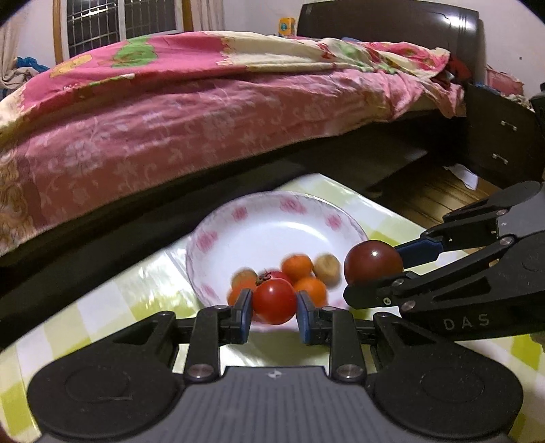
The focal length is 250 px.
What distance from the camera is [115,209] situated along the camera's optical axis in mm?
245

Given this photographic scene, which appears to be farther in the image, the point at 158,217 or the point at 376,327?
the point at 158,217

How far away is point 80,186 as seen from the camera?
0.679 feet

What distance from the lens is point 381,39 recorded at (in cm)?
126.9

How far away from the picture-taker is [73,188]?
0.20 meters

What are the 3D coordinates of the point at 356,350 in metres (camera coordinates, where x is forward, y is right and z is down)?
(0.072, 0.026, 0.036)

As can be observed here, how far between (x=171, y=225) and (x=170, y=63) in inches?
9.24

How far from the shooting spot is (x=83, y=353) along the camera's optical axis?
0.05m

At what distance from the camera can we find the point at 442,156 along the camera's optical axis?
1.18 m

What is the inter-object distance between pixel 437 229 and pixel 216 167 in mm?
259

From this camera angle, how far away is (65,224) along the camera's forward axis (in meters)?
0.21

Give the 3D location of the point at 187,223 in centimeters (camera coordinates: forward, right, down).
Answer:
(30.4, -10.8, -1.7)

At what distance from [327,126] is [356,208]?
155 millimetres

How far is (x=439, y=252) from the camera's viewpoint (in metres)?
0.14

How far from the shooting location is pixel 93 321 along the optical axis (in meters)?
0.21

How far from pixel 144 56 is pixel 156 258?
0.30 metres

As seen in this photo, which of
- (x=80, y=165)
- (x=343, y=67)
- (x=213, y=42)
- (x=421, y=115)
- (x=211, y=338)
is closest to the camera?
(x=211, y=338)

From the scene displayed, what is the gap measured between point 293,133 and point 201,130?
14.6cm

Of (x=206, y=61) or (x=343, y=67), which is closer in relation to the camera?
(x=206, y=61)

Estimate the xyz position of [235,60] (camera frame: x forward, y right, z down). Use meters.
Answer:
(0.311, -0.059, -0.263)

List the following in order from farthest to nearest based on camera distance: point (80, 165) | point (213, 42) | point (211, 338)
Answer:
1. point (213, 42)
2. point (80, 165)
3. point (211, 338)

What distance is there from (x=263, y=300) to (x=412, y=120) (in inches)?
28.35
